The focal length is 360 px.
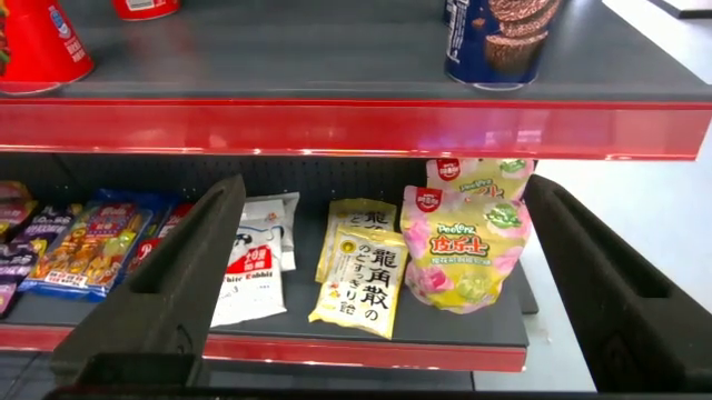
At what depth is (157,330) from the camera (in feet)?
0.238

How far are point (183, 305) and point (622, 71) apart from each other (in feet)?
1.034

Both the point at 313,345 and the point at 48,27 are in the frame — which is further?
the point at 313,345

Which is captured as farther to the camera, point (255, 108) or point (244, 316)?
point (244, 316)

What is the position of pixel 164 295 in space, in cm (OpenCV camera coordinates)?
(-4.2, 2.1, 8.0)

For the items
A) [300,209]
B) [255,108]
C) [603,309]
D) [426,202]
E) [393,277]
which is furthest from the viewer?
[300,209]

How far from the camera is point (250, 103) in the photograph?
0.843ft

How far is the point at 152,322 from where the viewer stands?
0.239ft

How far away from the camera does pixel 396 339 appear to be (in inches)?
22.17

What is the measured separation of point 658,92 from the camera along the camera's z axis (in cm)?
24.3

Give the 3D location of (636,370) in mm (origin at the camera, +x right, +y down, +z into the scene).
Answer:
(57, 35, 75)

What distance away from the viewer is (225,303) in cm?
59.5

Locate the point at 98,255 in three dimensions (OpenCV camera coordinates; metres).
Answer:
(-0.466, 0.097, 0.659)

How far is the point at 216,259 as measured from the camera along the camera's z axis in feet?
0.333

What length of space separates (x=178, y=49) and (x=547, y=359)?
114.8cm

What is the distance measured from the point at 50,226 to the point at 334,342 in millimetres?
627

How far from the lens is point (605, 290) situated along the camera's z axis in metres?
0.085

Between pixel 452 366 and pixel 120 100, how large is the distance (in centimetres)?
55.2

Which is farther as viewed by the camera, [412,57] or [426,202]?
[426,202]

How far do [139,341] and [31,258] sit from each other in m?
0.842

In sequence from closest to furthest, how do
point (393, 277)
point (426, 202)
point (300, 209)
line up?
point (426, 202)
point (393, 277)
point (300, 209)

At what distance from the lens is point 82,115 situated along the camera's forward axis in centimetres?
26.8

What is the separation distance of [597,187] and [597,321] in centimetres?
162.3
